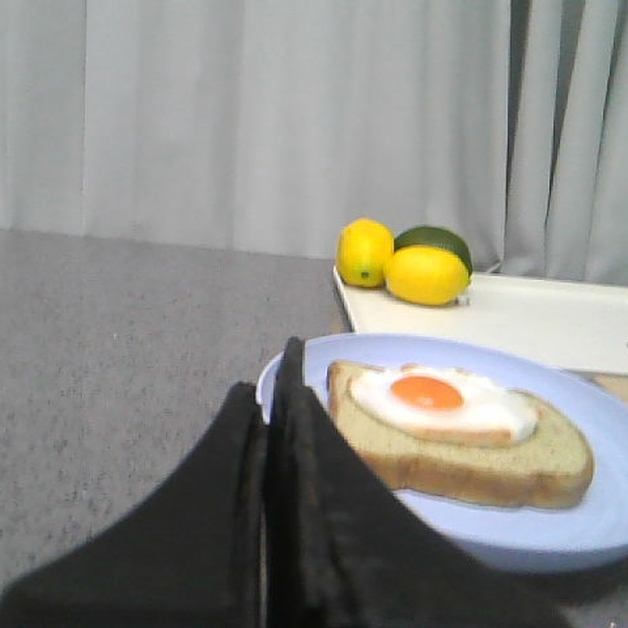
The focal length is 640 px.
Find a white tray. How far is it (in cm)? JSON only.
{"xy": [593, 327], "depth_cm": 63.2}
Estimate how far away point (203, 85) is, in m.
0.745
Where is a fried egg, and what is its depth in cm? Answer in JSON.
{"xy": [436, 404], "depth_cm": 35.3}
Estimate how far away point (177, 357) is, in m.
0.468
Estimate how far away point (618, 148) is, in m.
0.782
